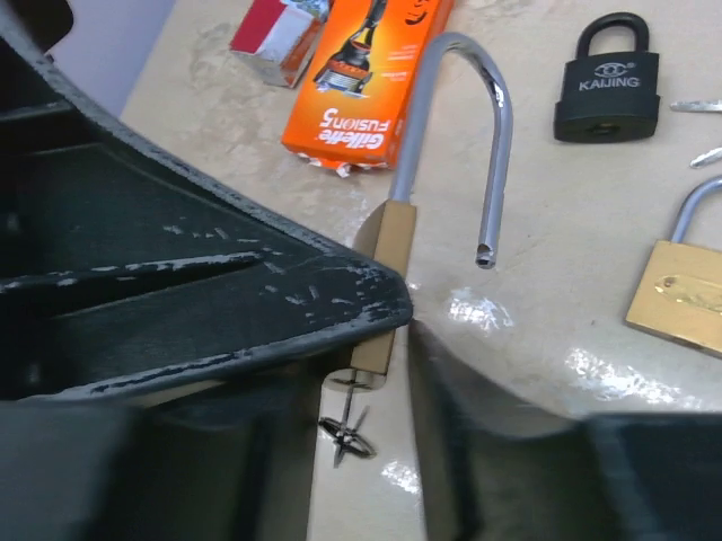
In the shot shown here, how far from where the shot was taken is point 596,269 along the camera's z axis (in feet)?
0.87

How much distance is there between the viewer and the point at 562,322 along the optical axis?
0.27 metres

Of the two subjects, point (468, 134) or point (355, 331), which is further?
point (468, 134)

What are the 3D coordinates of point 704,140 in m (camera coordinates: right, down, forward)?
(0.197, -0.081, 0.258)

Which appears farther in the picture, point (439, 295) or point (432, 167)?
point (432, 167)

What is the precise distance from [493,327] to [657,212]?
11.7 cm

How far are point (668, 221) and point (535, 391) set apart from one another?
12.6cm

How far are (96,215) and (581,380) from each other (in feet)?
0.83

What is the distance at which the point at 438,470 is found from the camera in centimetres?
6.9

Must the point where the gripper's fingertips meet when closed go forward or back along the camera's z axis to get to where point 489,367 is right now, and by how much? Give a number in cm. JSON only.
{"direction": "forward", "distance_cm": 13.0}

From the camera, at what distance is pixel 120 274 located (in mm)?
86

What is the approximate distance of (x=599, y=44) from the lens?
0.30 m

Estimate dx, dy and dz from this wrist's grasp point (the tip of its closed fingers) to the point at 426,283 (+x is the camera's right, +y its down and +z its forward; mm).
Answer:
(41, -14, 160)

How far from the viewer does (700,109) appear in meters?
0.26

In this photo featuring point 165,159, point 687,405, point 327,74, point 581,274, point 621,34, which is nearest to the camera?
point 165,159

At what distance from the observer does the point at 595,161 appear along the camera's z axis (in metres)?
0.28

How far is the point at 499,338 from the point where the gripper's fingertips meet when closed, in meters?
0.16

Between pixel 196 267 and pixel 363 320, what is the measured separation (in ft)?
0.12

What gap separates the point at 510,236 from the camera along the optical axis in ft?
0.96

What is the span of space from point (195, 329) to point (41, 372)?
1.08 inches

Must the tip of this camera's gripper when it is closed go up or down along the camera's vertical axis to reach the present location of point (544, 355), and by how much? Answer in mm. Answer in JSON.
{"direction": "down", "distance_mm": 29}

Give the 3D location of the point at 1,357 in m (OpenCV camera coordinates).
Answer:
(-0.062, 0.014, 0.074)

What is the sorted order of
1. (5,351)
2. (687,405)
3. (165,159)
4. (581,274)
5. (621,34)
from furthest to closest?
(621,34)
(581,274)
(687,405)
(165,159)
(5,351)

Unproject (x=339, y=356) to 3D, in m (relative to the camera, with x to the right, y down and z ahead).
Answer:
(-0.007, 0.019, 0.106)

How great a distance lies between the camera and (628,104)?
0.26 m

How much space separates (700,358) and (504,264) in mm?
117
